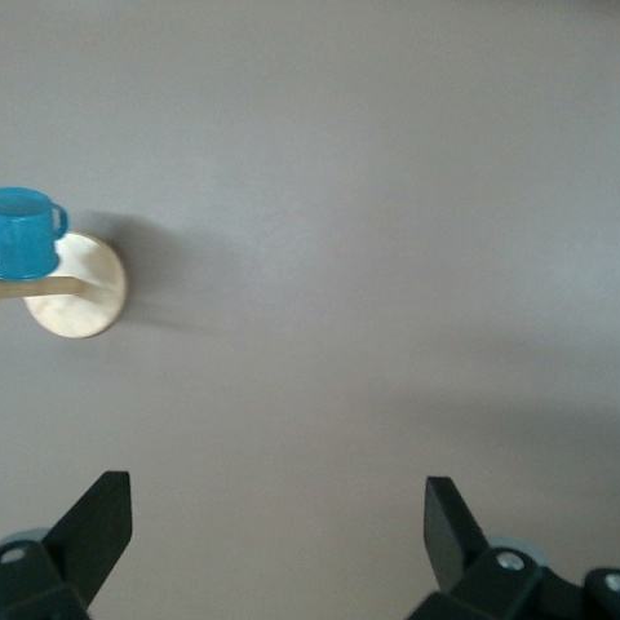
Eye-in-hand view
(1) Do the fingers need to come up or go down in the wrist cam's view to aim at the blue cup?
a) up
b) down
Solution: a
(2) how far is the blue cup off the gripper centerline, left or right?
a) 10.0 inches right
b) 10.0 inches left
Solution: b
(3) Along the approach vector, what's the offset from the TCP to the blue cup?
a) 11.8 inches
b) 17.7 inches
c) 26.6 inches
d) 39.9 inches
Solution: a
